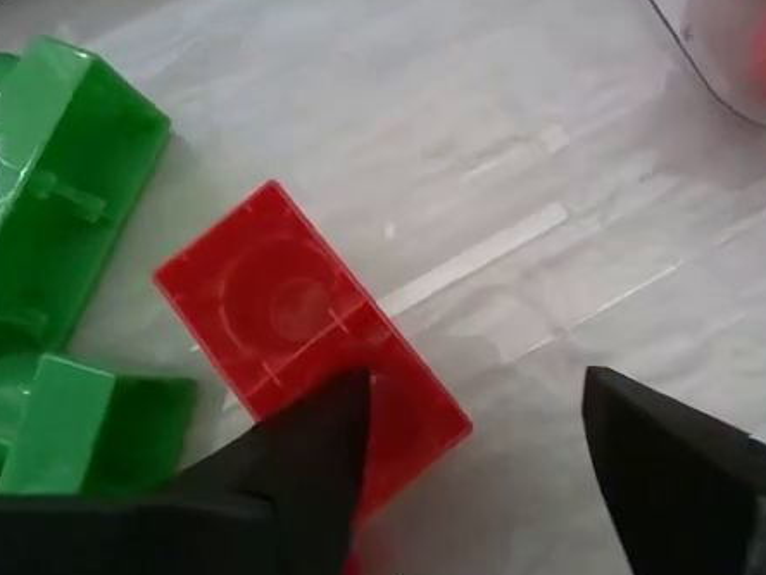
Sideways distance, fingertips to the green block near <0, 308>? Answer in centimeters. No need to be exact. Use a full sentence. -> In the left-right direction, the green block near <0, 308> is displaced from the claw by 10 centimeters to the left.
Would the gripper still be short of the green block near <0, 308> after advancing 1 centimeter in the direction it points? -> yes
